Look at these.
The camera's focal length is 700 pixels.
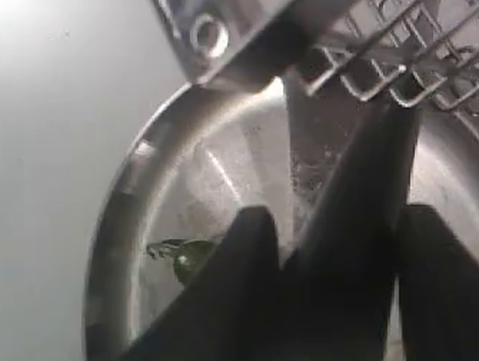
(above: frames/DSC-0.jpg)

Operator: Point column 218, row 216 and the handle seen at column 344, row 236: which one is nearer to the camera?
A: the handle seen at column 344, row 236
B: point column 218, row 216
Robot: A
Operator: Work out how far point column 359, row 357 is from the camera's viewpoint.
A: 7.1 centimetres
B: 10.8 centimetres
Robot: B
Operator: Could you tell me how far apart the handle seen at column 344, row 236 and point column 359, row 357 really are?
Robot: 1.8 centimetres
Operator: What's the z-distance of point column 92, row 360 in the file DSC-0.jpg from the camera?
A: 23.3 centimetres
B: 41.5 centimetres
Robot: B
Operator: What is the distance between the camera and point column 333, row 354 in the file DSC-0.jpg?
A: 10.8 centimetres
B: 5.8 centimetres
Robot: A
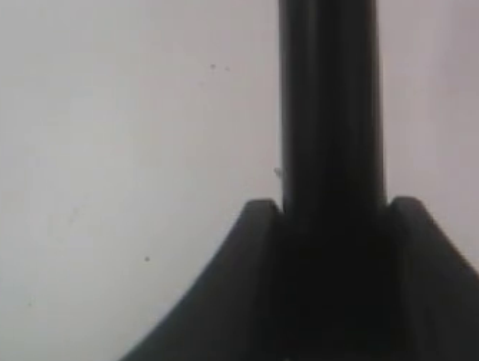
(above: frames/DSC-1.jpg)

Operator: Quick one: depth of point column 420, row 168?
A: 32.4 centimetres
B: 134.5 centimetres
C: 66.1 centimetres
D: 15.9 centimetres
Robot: D
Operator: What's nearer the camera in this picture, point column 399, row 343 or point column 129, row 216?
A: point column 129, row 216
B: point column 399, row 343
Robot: B
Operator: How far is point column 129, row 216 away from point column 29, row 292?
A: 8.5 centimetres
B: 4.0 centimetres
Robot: B
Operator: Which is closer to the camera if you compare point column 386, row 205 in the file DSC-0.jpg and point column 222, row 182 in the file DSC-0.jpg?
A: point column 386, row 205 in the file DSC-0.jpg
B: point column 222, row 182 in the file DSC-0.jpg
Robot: A
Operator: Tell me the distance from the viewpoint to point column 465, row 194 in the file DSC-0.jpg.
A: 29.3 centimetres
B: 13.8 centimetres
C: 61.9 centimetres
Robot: A
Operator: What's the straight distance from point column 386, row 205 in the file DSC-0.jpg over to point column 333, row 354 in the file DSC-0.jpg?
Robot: 2.6 centimetres
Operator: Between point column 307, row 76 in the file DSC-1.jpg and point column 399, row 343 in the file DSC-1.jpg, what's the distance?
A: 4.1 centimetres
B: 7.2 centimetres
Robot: A
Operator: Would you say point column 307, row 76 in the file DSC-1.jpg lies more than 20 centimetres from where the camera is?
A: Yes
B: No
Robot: B
